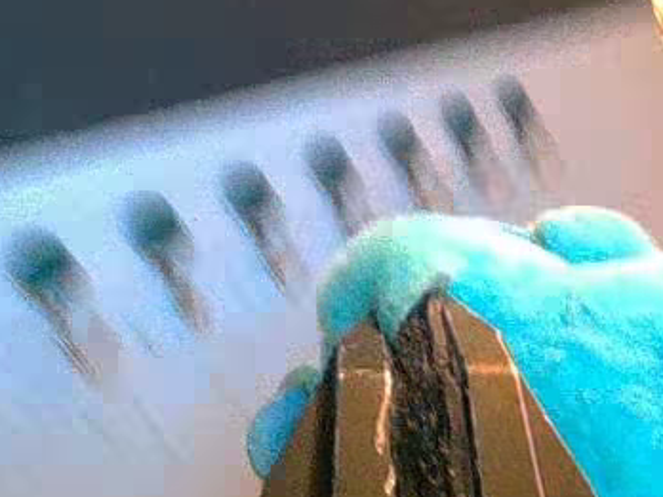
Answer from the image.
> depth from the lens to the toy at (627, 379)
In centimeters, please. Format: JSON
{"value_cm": 11.5}
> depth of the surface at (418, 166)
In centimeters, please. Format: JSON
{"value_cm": 34.1}
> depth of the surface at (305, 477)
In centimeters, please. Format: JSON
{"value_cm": 8.3}
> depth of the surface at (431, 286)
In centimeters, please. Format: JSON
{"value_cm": 11.8}
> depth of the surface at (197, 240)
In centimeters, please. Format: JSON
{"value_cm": 27.5}
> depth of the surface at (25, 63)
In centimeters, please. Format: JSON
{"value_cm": 24.8}
